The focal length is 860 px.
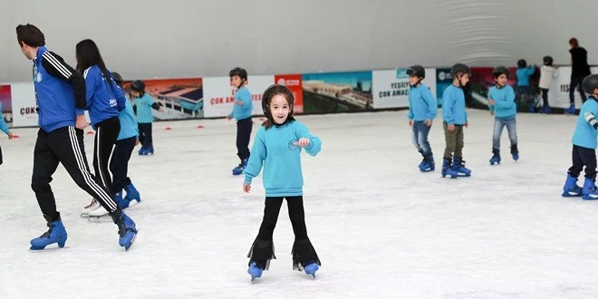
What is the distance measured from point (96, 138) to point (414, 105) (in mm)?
4585

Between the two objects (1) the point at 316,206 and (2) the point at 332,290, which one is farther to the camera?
(1) the point at 316,206

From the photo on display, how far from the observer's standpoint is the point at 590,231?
7.04 meters

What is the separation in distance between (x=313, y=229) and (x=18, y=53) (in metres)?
15.0

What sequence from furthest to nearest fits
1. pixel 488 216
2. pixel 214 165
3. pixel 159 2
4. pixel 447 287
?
pixel 159 2 > pixel 214 165 > pixel 488 216 > pixel 447 287

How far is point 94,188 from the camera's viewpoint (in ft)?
22.4

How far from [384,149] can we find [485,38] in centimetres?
961

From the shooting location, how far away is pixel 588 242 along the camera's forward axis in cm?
664

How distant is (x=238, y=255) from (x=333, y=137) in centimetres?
1001

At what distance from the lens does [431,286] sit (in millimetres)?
5449

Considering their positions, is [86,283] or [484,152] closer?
[86,283]

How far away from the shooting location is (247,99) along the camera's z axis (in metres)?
11.2

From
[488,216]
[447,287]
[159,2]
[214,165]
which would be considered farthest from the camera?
[159,2]

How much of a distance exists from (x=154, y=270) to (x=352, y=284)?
1.47 metres

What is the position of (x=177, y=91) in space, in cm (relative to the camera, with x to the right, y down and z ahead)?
(-301, -144, 2127)

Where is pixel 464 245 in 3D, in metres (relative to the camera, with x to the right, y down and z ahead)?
(1.27, 0.74, 6.62)

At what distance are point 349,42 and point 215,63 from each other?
360 centimetres

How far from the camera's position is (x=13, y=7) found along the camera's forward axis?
20.1 m

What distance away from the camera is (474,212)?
26.5 ft

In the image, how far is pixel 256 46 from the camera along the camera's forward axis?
22.0 m

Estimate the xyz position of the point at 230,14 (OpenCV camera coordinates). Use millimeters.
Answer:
(-1710, -3387, 21516)

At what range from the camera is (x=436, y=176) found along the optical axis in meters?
10.7

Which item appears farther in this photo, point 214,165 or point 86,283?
point 214,165
